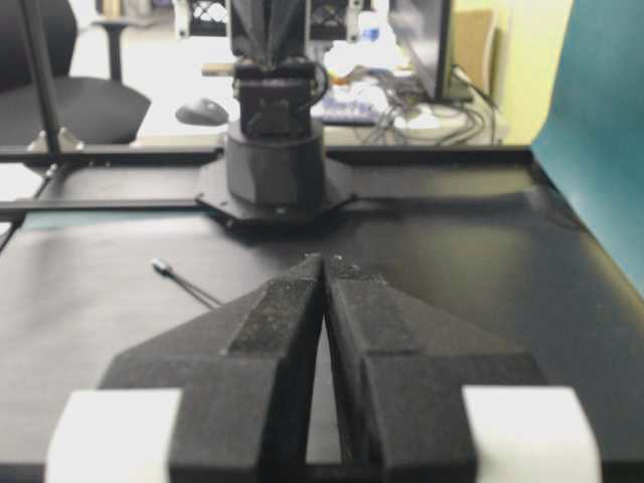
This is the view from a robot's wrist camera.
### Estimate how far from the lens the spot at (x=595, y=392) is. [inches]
15.2 in.

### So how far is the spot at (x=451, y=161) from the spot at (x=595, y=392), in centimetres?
Best guess: 35.0 cm.

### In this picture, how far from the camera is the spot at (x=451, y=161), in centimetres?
About 68.6 cm.

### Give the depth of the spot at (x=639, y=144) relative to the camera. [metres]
The depth is 0.509 m.

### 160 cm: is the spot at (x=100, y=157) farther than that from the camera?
no

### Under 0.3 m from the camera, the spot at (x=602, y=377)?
no

